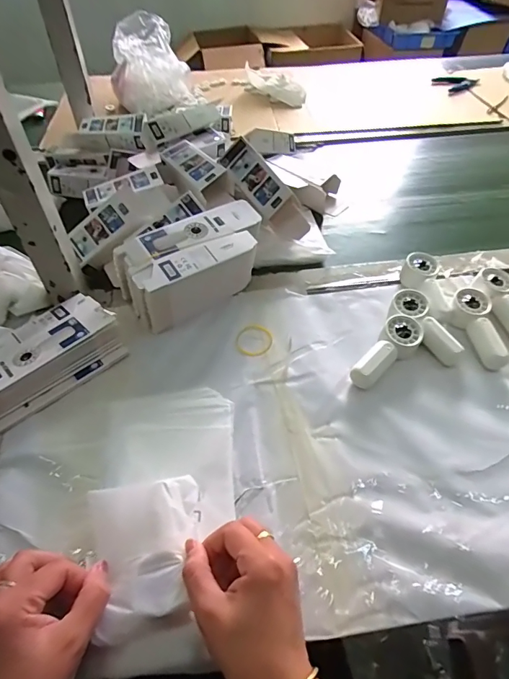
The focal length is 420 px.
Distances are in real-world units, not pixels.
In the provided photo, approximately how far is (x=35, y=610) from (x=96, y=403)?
8.71 inches

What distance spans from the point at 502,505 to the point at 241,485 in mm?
258

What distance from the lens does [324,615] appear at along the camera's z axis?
359 mm

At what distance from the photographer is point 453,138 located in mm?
945

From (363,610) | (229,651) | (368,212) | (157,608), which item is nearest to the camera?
(229,651)

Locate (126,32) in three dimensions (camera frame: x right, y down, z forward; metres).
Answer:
(-0.314, -0.754, 1.030)

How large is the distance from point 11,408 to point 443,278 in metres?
0.589

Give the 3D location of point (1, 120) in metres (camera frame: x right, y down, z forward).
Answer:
(-0.233, -0.201, 0.387)

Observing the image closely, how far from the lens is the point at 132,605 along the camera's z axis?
0.329 meters

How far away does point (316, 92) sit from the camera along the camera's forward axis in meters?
1.081

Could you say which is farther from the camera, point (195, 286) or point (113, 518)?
point (195, 286)

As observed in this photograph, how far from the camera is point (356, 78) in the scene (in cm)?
117.1

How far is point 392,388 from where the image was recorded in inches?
19.47

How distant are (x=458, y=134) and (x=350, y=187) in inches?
13.30

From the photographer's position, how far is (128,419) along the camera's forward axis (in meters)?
0.468

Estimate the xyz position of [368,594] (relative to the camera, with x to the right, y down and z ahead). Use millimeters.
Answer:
(100, 223, 368)

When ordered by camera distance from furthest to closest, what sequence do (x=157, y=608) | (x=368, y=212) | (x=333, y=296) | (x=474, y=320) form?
(x=368, y=212) → (x=333, y=296) → (x=474, y=320) → (x=157, y=608)

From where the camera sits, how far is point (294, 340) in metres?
0.538

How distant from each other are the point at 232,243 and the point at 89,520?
353 millimetres

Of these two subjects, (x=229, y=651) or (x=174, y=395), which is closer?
(x=229, y=651)

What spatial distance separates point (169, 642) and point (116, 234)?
0.489 m

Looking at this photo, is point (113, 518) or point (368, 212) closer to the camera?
point (113, 518)

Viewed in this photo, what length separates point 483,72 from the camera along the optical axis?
45.75 inches
